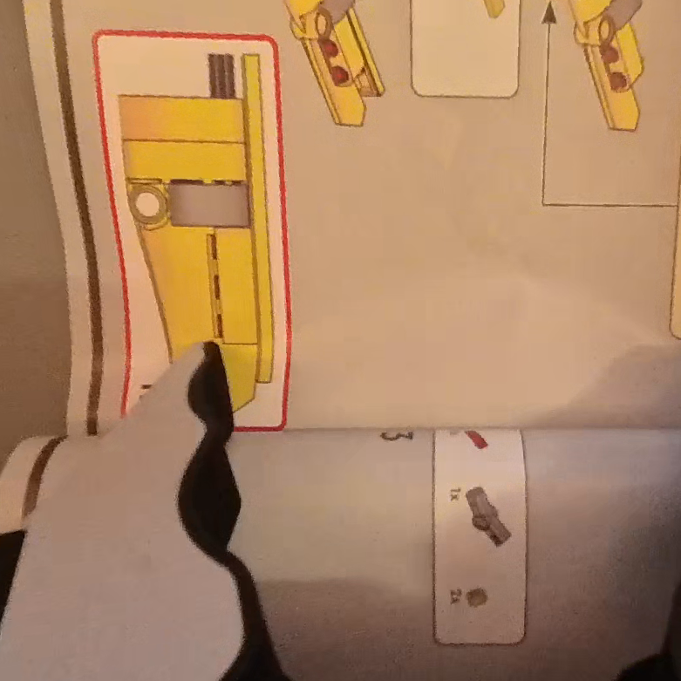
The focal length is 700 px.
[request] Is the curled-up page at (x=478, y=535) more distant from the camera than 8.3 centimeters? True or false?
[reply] true
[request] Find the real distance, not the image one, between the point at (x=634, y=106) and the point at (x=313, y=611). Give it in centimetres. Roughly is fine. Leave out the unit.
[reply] 12
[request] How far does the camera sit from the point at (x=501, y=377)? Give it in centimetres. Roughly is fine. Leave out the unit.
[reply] 15
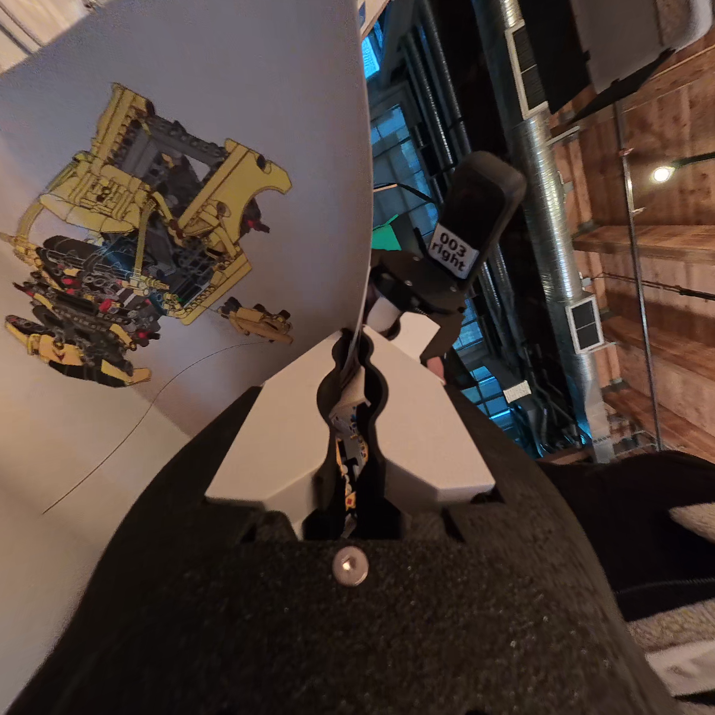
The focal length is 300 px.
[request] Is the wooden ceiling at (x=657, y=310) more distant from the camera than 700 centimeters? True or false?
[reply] false
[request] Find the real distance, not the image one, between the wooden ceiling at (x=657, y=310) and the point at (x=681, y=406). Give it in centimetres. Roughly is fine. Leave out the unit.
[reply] 114
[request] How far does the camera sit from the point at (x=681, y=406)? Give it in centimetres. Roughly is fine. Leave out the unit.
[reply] 346
